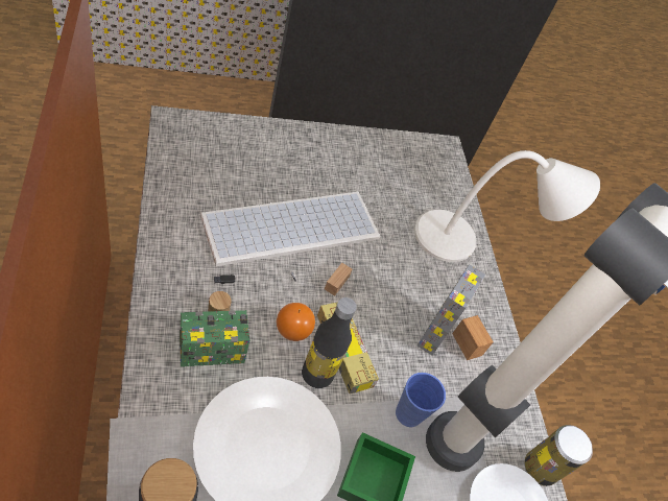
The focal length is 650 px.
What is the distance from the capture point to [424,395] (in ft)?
3.760

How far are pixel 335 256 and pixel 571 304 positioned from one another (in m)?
0.625

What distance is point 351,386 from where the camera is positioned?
1145mm

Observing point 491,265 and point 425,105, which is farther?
point 425,105

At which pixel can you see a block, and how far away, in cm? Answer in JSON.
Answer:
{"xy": [338, 279], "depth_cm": 127.5}

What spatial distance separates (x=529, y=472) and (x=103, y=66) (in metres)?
2.080

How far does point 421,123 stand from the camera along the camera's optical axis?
7.649ft

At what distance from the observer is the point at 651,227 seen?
0.713m

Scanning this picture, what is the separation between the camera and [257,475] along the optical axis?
3.399ft

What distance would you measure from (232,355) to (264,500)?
0.806 ft

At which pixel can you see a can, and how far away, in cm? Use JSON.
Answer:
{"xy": [558, 455], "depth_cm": 105.4}

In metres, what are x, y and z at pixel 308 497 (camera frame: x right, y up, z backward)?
(-0.040, -0.390, -1.024)

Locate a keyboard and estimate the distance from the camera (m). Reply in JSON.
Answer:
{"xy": [287, 228], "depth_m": 1.339}

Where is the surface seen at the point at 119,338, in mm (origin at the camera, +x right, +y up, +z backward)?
(-593, -244, -1790)

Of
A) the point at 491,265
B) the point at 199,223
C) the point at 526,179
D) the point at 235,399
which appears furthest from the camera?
the point at 526,179

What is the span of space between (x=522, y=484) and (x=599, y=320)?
0.464m

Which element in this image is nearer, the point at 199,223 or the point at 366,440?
the point at 366,440

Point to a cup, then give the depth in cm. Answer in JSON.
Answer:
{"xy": [423, 397], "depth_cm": 115.1}

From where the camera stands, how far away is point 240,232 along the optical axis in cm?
131.0

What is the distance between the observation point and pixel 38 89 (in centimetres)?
229.2

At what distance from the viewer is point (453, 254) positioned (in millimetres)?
1393
